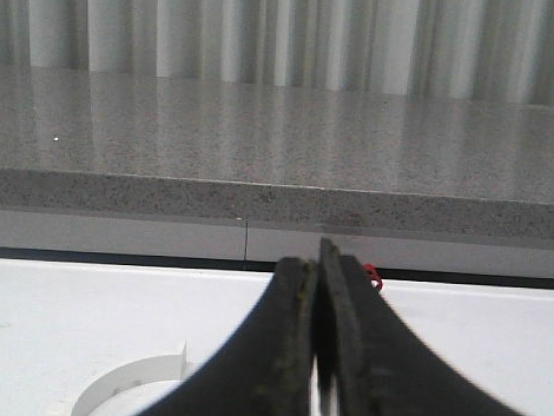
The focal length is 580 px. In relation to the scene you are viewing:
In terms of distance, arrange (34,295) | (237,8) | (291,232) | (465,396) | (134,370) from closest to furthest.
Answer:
(465,396) < (134,370) < (34,295) < (291,232) < (237,8)

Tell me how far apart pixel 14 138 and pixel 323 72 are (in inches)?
24.04

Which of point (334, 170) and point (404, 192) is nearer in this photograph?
point (404, 192)

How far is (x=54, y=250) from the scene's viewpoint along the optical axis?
2.037ft

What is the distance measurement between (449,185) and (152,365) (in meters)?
0.334

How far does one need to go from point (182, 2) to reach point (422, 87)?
1.609ft

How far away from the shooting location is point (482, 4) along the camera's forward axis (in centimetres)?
103.4

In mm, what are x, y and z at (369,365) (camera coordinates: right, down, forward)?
(12, 21, 77)

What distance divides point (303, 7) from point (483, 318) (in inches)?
28.39

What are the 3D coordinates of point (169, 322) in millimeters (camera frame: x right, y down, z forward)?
(-91, 97, 513)

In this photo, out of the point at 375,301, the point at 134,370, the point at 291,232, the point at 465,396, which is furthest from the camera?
the point at 291,232

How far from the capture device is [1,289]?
55.4cm

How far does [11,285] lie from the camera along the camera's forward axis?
0.561m

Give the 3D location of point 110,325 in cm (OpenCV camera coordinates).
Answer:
(-13.8, 9.7, 50.6)

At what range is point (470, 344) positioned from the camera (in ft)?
1.624

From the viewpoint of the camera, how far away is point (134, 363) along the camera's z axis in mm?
446

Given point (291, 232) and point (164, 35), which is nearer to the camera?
point (291, 232)

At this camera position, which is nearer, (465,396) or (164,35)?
(465,396)

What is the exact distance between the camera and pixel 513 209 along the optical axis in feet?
1.833

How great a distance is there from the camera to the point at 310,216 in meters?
0.580

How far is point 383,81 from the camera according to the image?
1.108 metres

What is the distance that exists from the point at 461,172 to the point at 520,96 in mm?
559

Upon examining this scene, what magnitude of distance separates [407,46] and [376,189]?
0.585 m
